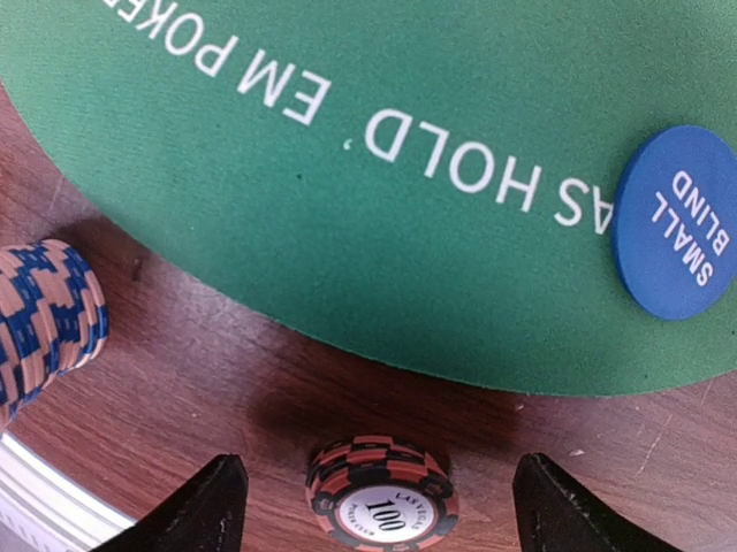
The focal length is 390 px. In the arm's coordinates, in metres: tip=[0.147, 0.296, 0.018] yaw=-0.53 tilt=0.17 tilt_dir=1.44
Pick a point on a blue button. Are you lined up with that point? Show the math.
Blue button: pixel (674, 227)
Going straight down, the gripper lands at: (380, 482)
Offset right in the picture: about 0.070 m
Offset up in the picture: about 0.067 m
Picture right, in the arm's axes = (cos(yaw), sin(yaw)) = (cos(-0.53), sin(-0.53)) = (0.863, -0.506)
Picture up, in the arm's axes = (-sin(yaw), cos(yaw)) = (0.506, 0.863)
Move = offset right * picture right + offset up * picture up = 0.070 * (0.863, -0.506) + 0.067 * (0.506, 0.863) = (0.094, 0.022) m
New position = tip + move = (0.147, 0.296) + (0.094, 0.022) = (0.241, 0.318) m
Length of the move = sqrt(0.094^2 + 0.022^2) = 0.097 m
Lined up (within 0.02 m)? 0.097 >= 0.02, so no
